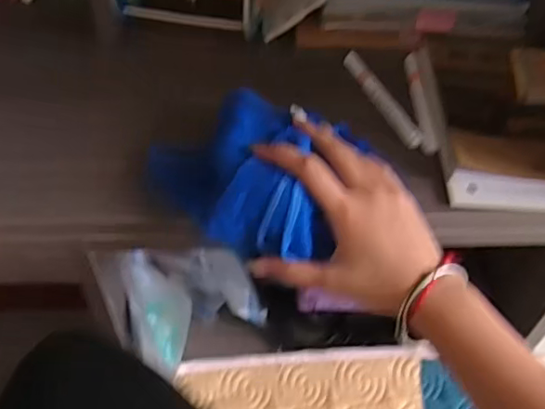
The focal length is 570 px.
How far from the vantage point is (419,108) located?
19.97 inches

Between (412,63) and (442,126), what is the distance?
0.320 ft

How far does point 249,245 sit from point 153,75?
251 millimetres

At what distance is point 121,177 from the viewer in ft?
1.788

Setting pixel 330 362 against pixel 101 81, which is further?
pixel 330 362

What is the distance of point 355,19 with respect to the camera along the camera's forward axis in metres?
0.563

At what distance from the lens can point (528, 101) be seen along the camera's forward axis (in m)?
0.517

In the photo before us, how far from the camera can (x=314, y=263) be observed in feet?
1.303

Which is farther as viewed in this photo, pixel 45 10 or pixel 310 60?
pixel 45 10

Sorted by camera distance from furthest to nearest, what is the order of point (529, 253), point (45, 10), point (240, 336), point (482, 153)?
point (240, 336) → point (45, 10) → point (529, 253) → point (482, 153)

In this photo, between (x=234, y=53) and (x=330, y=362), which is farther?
(x=330, y=362)

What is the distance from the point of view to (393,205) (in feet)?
1.297

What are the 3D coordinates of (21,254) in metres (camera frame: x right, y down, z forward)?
(-0.204, 0.041, 0.472)

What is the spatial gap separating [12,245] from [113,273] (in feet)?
0.282

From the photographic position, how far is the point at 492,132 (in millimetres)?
494

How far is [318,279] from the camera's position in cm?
39.4

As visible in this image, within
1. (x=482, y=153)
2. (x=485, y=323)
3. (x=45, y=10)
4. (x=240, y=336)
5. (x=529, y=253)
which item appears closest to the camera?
(x=485, y=323)

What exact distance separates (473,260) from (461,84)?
9.22 inches

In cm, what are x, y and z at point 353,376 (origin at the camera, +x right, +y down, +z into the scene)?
(9.2, 19.7, 65.0)

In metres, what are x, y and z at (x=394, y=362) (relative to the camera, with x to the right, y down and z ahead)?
(0.140, 0.181, 0.654)

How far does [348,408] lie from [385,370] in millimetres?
61

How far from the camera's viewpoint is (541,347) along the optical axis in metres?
0.604

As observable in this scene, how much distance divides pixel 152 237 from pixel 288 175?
18.4 centimetres
